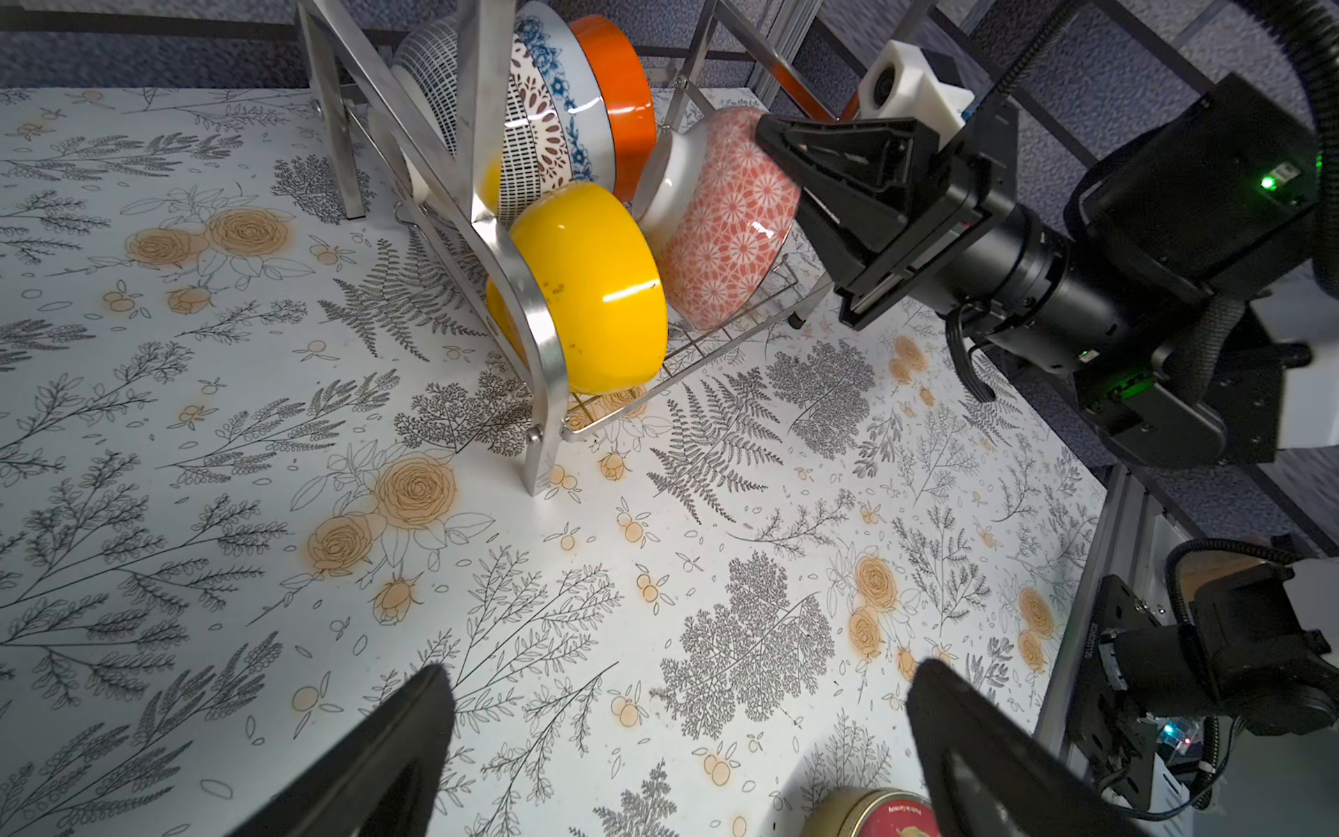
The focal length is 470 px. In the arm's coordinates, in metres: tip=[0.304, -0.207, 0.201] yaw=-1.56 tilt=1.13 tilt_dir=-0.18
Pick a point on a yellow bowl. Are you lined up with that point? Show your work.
Yellow bowl: at (579, 239)
Going straight down, the gripper lands at: (540, 737)
Gap right in the image ≈ -0.033 m (measured parallel to the ground, though from here the point appears right of the landing spot)
Gap up in the image ≈ 0.177 m
Image right, in the arm's axes = (cos(yaw), sin(yaw)) = (cos(-1.56), sin(-1.56)) = (0.011, -1.000)
Image up, in the arm's axes = (-sin(yaw), cos(yaw)) = (1.000, 0.011)
Move = gap right · image right + gap up · image up = -0.033 · (0.011, -1.000) + 0.177 · (1.000, 0.011) = (0.177, 0.035) m
New position = tip + move = (0.304, -0.207) + (0.177, 0.035) = (0.481, -0.172) m
Distance to move = √(0.177² + 0.035²) = 0.180 m
Lined up (within 0.02 m)? 0.180 ≥ 0.02, so no
